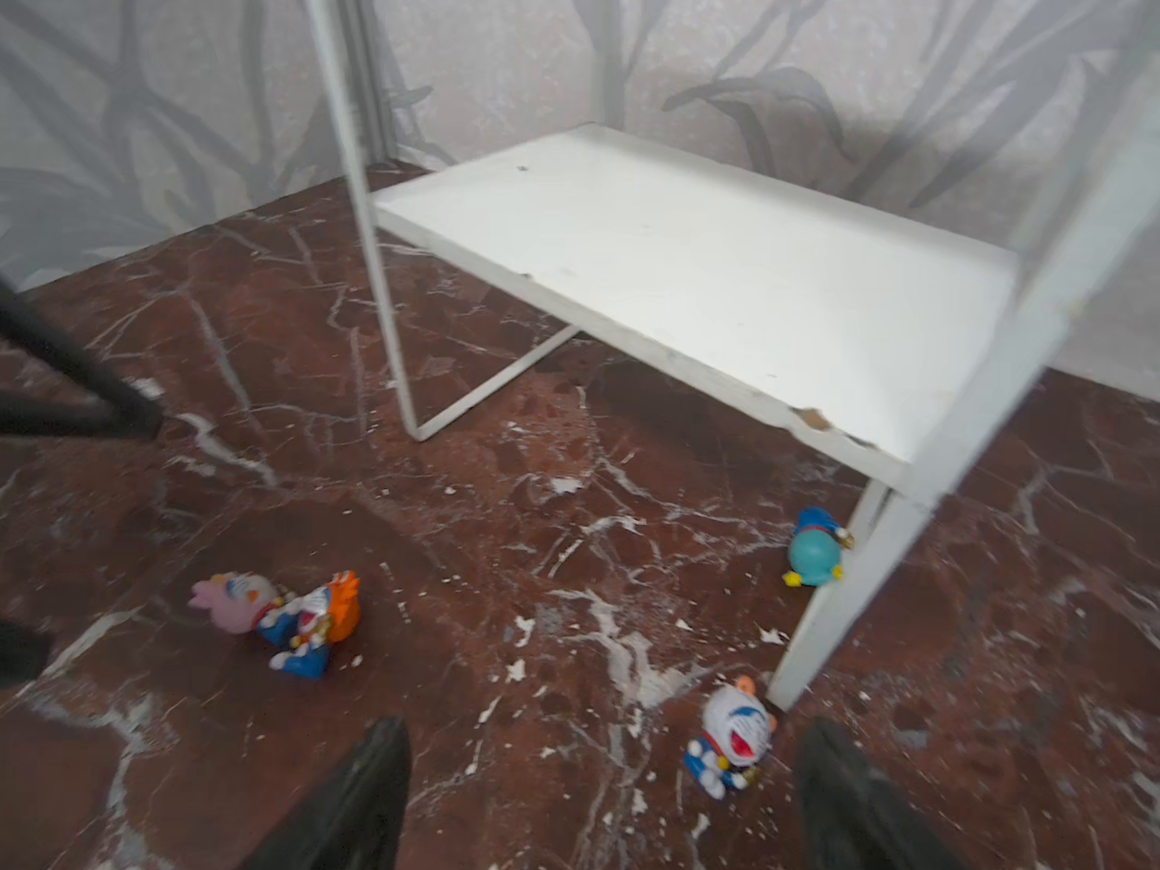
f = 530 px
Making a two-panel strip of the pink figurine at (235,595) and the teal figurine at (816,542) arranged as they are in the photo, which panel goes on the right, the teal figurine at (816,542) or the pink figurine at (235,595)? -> the teal figurine
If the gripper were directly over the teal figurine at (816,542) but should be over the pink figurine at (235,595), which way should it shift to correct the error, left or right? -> left
